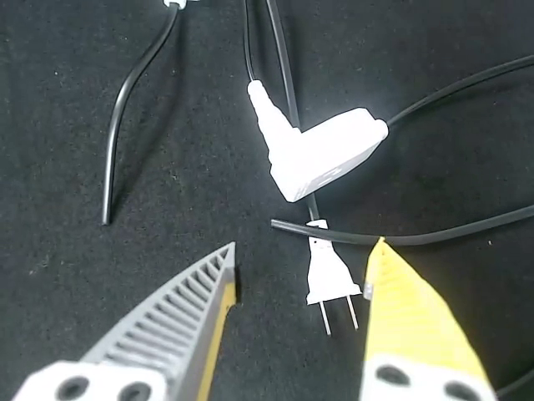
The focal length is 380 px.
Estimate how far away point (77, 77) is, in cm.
21.3
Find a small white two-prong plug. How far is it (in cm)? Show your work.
Position in the image: (330, 281)
Edges: (309, 286), (359, 287)
Size in pixels = √((359 - 309)² + (287 - 286)²) = 50 px
True size ≈ 2.3 cm
Distance = focal length × true size / size in pixels = 380 × 2.3 / 50 = 17.5 cm
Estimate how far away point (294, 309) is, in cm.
18.4
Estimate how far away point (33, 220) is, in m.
0.202
